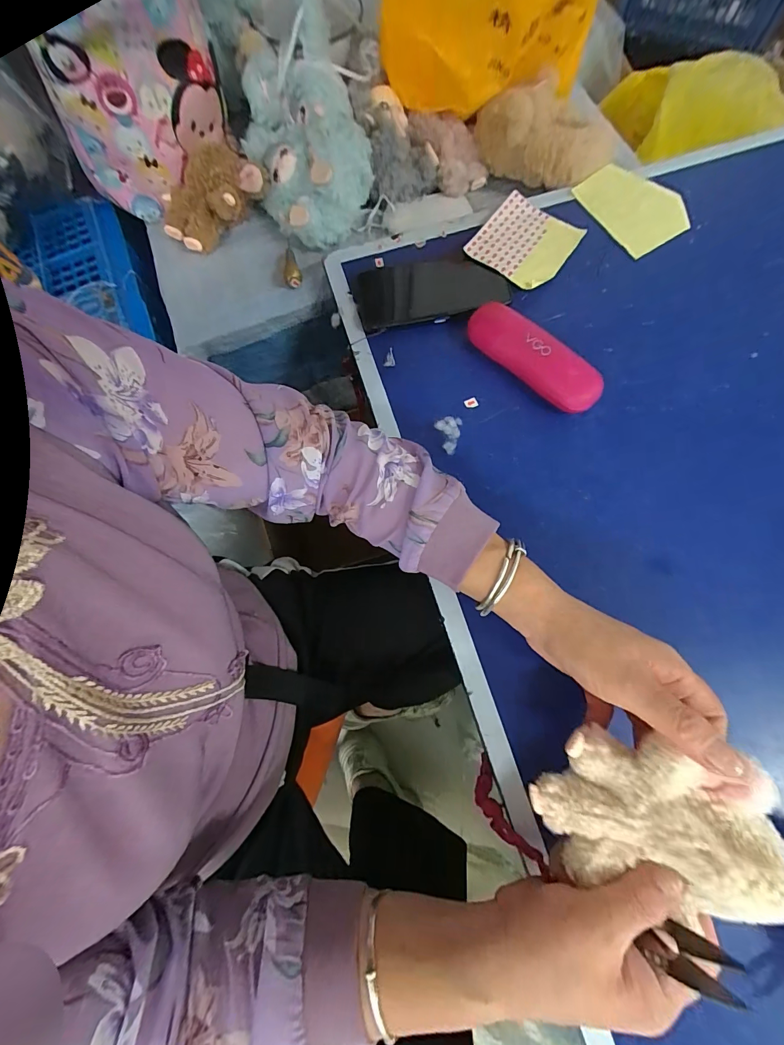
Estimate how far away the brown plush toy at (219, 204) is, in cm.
46.3
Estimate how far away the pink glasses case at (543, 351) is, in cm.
38.7
